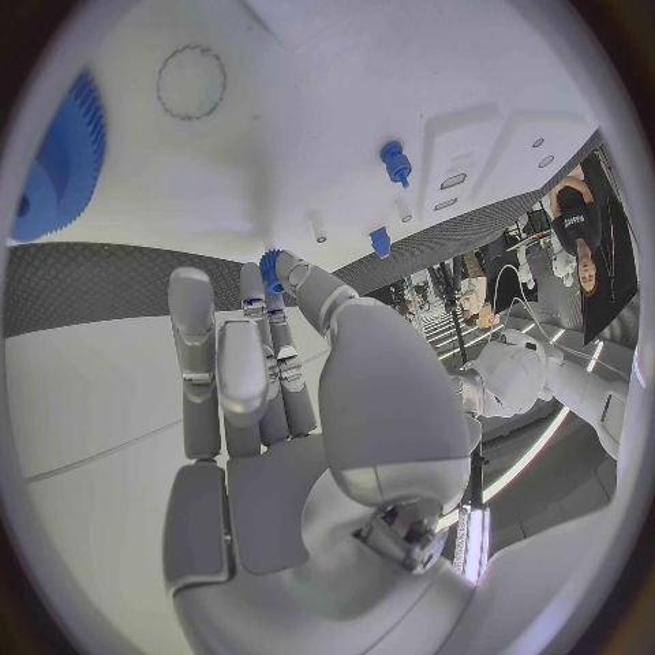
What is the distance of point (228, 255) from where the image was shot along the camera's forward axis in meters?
0.14

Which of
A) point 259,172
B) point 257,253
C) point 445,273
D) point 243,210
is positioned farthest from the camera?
point 445,273

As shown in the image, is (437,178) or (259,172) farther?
(437,178)

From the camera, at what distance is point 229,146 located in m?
0.06

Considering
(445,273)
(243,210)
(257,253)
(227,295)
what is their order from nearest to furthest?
(243,210)
(257,253)
(227,295)
(445,273)

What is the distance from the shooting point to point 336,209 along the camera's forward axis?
0.13 m

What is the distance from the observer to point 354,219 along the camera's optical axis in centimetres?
15.5

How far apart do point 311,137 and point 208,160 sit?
4.9cm

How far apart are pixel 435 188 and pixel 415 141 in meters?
0.06

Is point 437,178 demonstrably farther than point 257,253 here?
No

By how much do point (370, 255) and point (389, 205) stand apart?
12.4 cm

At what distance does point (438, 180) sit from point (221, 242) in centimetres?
17.1

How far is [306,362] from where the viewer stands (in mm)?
1270

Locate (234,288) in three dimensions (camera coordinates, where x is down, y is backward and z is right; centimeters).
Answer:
(-4.1, -22.0, -11.1)

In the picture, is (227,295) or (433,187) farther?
(227,295)

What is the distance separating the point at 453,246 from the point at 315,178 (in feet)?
1.37

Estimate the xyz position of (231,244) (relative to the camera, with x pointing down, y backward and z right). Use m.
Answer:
(-0.053, -0.131, -0.071)

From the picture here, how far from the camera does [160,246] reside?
92mm

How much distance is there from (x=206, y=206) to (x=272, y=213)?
4.4cm

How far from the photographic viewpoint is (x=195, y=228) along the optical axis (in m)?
0.10

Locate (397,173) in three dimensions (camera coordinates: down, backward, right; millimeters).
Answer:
(-71, -86, 44)

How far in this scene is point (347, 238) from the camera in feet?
0.62

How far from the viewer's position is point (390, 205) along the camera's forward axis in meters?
0.14
